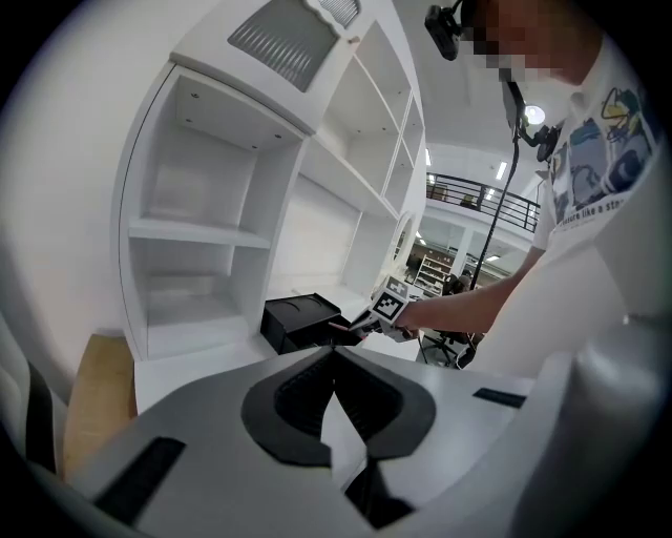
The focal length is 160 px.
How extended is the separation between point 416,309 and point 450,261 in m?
4.866

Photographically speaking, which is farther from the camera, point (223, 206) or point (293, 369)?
point (223, 206)

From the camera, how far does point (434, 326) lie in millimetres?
307

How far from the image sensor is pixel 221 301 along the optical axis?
44.4cm

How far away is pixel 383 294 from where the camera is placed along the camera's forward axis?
329 millimetres

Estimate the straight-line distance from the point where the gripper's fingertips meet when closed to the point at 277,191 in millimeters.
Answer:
328

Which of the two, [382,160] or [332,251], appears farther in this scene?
[332,251]

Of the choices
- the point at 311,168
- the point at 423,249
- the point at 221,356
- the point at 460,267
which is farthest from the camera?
the point at 423,249

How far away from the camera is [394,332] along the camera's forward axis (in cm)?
35.4

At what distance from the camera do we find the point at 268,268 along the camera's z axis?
1.104 feet

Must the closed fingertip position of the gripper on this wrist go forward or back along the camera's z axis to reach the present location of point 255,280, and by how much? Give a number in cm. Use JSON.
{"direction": "forward", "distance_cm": 25.4}

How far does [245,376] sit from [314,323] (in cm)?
38.3

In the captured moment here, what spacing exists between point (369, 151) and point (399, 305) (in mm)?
656

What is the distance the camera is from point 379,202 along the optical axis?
0.611 metres

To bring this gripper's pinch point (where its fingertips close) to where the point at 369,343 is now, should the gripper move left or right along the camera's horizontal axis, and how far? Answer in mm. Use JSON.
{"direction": "right", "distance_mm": 122}

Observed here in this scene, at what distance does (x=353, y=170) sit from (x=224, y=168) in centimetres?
36.7

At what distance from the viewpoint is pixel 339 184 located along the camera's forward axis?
1.793 ft

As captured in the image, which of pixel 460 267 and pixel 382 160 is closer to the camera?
pixel 382 160

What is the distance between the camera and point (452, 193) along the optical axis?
10.830ft

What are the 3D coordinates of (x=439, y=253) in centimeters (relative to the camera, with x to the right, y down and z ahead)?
(316.2, -47.0, 415.6)

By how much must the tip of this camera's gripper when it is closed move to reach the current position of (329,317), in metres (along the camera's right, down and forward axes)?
(-0.017, 0.098, 0.374)

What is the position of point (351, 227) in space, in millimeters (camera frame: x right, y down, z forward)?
(113, -252, 925)

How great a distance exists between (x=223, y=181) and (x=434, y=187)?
15.453ft

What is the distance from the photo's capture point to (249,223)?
1.290 feet

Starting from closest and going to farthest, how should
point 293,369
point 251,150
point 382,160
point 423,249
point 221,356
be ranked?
point 293,369 < point 221,356 < point 251,150 < point 382,160 < point 423,249

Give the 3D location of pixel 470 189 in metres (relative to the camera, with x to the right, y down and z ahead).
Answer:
(3.460, -2.000, 2.964)

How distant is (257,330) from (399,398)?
411mm
